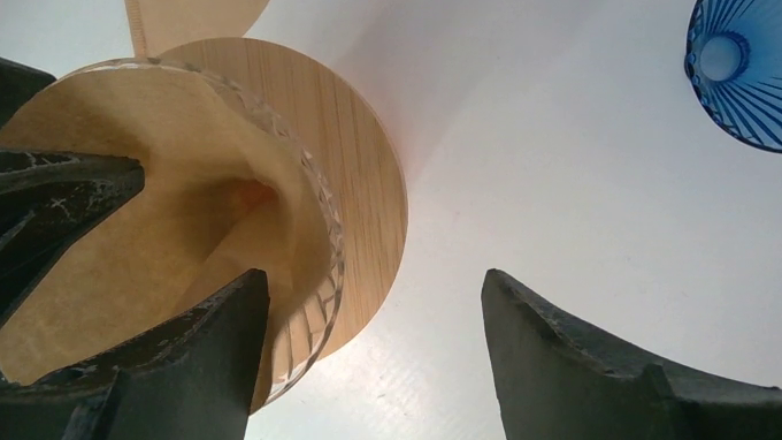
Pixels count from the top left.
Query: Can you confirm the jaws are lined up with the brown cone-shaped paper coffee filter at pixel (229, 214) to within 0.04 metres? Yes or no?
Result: no
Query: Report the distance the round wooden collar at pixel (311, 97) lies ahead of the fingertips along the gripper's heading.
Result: 52 millimetres
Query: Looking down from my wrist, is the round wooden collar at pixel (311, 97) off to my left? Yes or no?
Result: yes
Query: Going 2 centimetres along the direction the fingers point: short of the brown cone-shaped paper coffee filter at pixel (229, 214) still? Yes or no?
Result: yes
